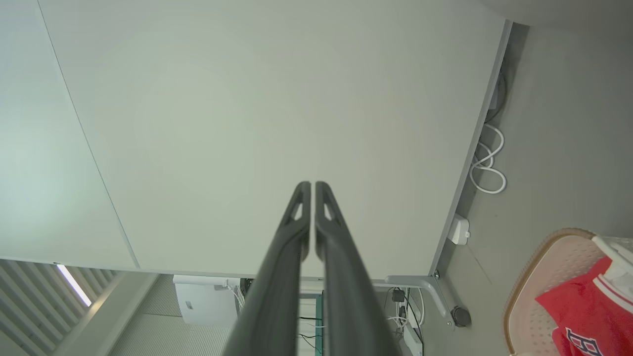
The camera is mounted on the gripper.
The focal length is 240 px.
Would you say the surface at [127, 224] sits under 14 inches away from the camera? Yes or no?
No
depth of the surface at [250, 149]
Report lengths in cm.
71.3 centimetres
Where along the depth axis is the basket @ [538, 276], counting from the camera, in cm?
40.7 centimetres
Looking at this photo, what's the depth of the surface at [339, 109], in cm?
65.9 centimetres
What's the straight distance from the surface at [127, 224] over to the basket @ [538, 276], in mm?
1149 millimetres
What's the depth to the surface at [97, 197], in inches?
31.5 inches
